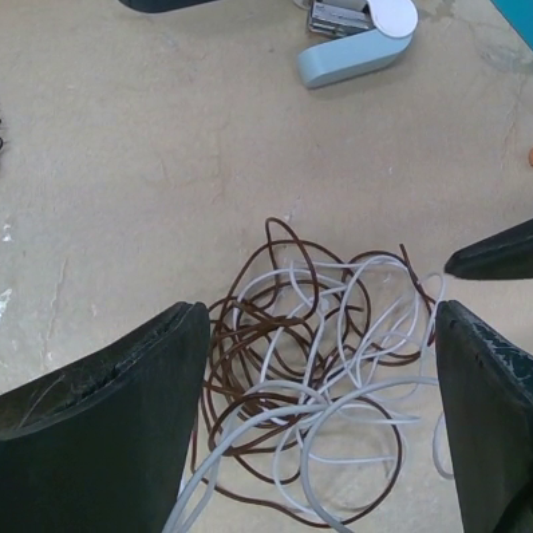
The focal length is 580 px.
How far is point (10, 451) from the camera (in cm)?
6.1
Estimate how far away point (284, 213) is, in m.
0.296
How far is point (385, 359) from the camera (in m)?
0.299
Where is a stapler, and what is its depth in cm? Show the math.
Position in the image: (359, 14)
Endpoints: (308, 30), (416, 22)
Apparent span = √((416 - 308)² + (30 - 22)²) = 108 px
Actual span ≈ 5.8 cm
Depth = focal length × actual span / apparent span = 580 × 5.8 / 108 = 31.1 cm
